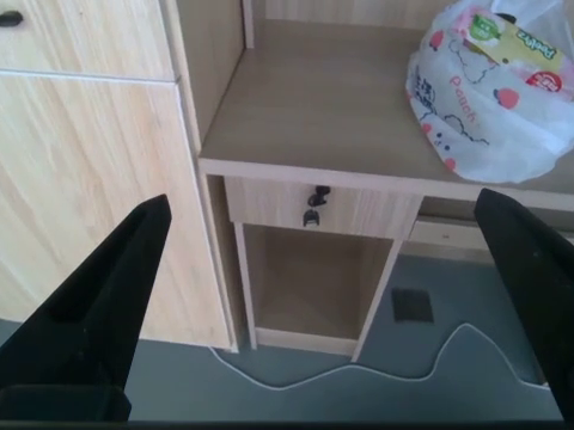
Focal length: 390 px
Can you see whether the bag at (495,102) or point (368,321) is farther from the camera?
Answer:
point (368,321)
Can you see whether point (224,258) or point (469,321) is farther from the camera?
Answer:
point (469,321)
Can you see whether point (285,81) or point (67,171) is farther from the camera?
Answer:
point (285,81)
